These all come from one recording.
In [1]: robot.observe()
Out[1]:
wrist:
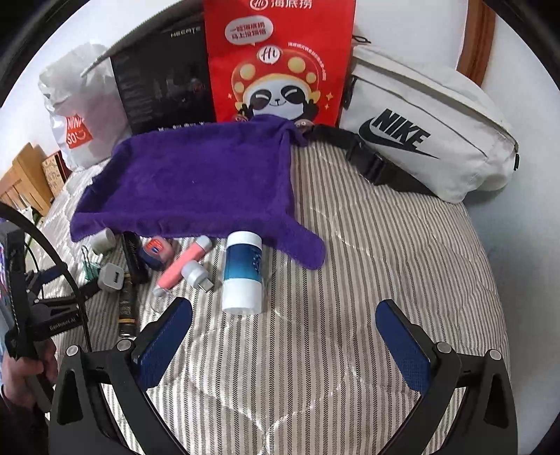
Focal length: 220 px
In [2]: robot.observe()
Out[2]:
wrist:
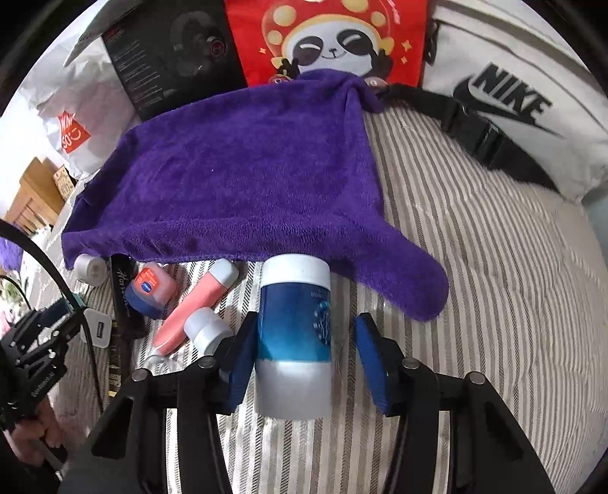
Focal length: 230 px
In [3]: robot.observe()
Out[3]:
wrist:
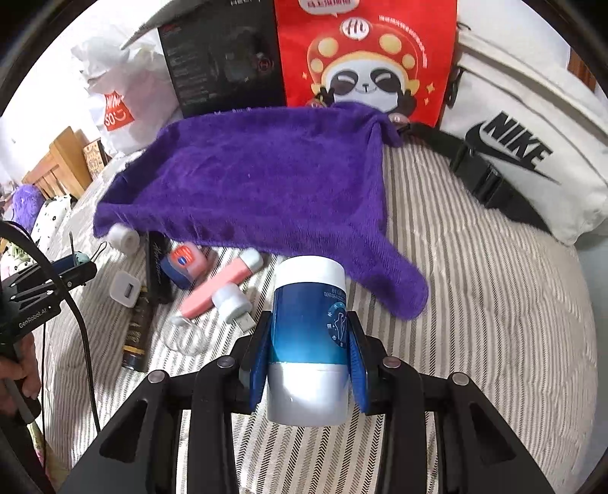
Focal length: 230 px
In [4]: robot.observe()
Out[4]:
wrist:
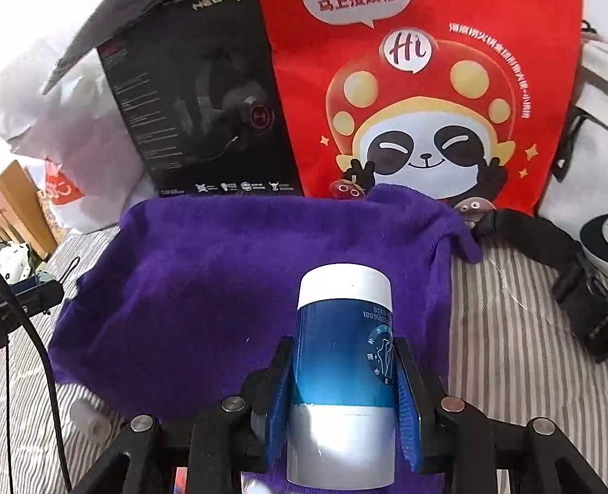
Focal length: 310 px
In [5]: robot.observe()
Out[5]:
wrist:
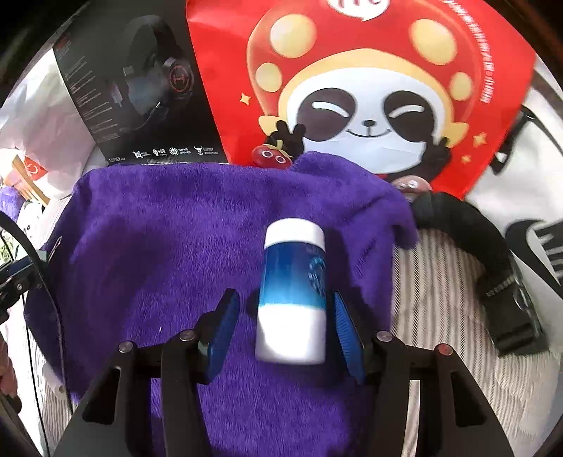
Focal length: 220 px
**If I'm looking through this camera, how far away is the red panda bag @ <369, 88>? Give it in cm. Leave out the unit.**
9.6

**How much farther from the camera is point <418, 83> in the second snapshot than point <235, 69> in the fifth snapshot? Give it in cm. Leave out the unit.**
11.0

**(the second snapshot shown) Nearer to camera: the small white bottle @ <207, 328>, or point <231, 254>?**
small white bottle @ <207, 328>

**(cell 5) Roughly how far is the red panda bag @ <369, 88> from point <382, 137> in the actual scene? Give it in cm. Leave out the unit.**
3.6

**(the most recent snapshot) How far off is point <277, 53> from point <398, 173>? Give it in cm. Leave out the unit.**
12.0

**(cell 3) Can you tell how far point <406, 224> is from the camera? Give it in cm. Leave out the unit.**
19.8

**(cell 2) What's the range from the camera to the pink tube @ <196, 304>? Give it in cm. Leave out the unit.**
12.8

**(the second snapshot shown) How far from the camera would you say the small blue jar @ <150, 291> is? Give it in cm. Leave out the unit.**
12.8

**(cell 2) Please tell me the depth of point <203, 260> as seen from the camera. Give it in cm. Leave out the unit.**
15.1

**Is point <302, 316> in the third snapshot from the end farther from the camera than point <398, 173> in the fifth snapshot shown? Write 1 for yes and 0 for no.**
0

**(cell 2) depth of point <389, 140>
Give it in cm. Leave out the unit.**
19.7

